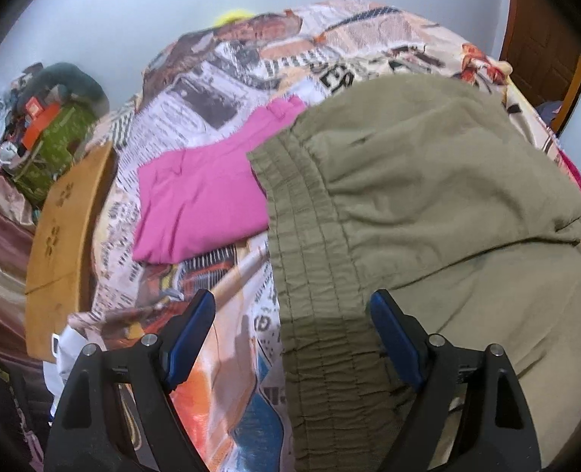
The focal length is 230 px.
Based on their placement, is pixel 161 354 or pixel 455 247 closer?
pixel 161 354

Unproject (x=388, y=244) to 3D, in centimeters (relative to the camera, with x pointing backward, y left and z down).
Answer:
(-13.4, -6.0, 0.5)

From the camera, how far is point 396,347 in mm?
78

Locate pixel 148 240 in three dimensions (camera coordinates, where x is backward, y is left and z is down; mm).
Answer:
(-220, 155, 6)

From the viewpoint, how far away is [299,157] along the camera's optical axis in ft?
0.588

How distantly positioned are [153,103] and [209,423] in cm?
50.7

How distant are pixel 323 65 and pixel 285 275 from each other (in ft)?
1.208

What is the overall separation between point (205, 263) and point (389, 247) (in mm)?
177

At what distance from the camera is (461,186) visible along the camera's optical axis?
12.3cm

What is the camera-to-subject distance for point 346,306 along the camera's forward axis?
121 millimetres

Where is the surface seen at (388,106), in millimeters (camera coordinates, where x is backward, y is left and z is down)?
(-160, -82, -109)

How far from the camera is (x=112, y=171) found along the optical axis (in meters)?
0.421

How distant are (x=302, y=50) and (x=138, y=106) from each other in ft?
1.252

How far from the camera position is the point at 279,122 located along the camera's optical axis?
0.250 metres

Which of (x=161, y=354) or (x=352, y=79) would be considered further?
(x=352, y=79)

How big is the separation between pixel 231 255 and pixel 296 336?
0.436 ft

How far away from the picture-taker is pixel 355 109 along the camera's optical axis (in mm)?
171

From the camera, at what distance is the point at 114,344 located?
0.169 metres

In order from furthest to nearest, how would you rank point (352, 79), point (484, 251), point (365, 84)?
1. point (352, 79)
2. point (365, 84)
3. point (484, 251)

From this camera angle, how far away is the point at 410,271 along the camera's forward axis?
0.123 metres

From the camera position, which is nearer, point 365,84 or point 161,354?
point 161,354

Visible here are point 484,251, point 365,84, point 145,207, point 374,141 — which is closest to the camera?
point 484,251

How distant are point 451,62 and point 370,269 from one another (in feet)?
1.420
